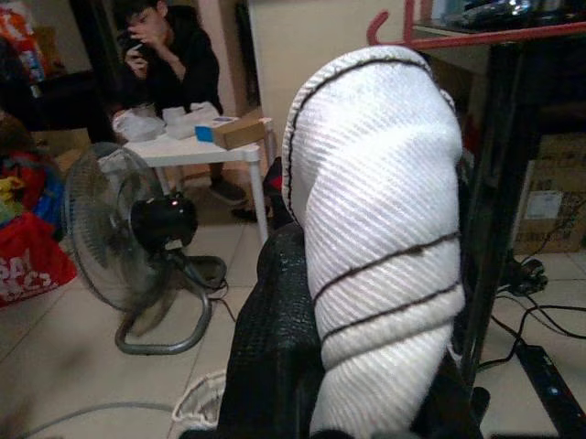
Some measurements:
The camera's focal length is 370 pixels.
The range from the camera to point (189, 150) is 122 cm.
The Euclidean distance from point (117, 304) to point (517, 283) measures 110 cm.
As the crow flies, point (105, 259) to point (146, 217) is 15 cm.
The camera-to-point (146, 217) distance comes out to 101 cm.
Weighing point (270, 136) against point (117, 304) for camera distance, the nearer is point (117, 304).
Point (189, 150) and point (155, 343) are 60 cm apart.
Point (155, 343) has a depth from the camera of 107 cm.
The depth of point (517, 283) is 106 cm.
